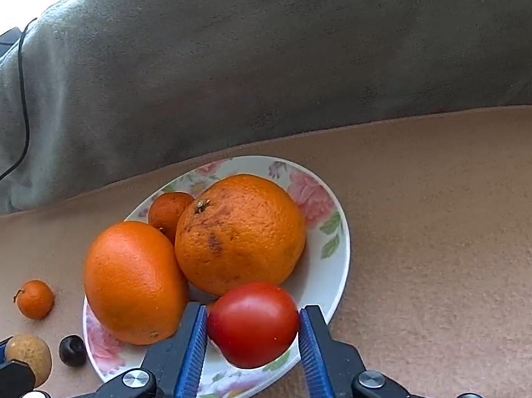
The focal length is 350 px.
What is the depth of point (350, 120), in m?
0.245
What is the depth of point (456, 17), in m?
0.156
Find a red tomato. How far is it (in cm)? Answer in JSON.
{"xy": [254, 321], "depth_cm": 11.2}
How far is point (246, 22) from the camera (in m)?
0.191
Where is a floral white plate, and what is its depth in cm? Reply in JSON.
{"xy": [316, 281], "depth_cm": 17.2}
